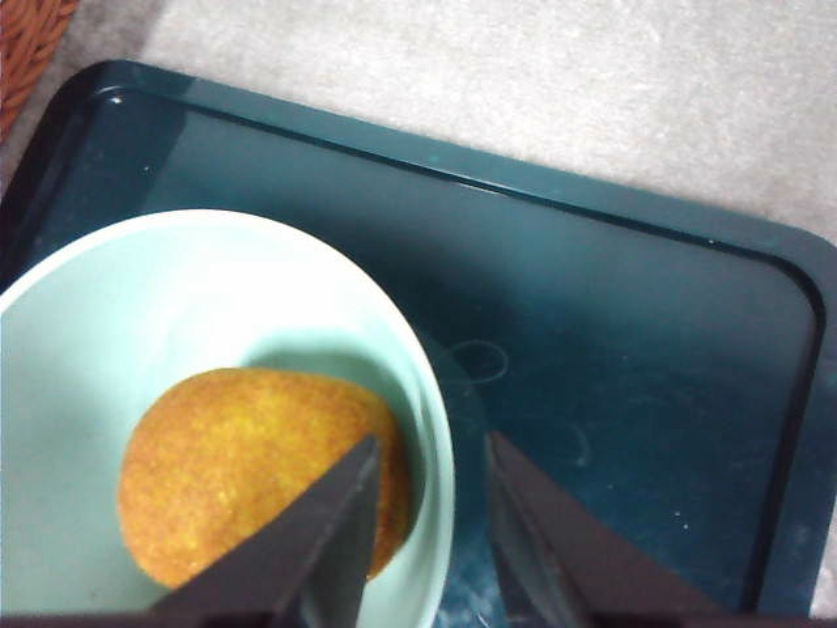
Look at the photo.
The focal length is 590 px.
To get my fingers lined up with the bowl located at [157, 301], which way and how far do I move sideways? A rough figure will do.
0.07 metres to the left

The bowl located at [157, 301]: how far in front of the fingers, along the direction the hand points? A rough figure will do.
0.04 metres

From the wrist camera view, how far is the yellowish fruit located at [249, 471] from the fingertips? A rough figure will do.
0.04 metres

how about the bowl located at [157, 301], up or down from the tool axis in the gripper cam?
up

